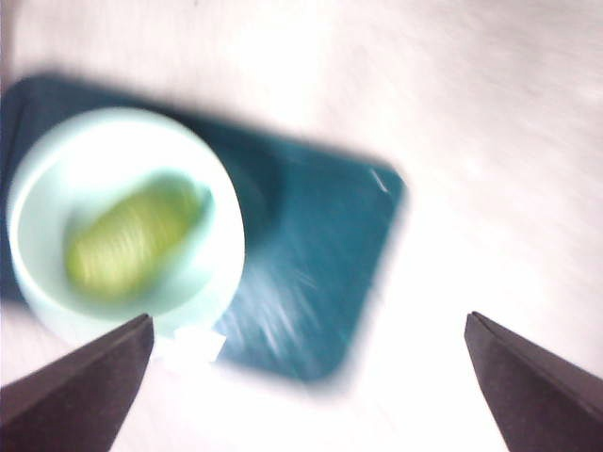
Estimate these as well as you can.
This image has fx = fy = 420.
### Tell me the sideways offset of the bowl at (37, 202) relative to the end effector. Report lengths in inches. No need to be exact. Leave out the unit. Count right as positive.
-6

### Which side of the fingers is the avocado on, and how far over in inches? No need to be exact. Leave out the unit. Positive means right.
-4

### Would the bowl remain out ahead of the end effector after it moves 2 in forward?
yes

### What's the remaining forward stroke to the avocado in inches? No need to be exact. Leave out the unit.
4

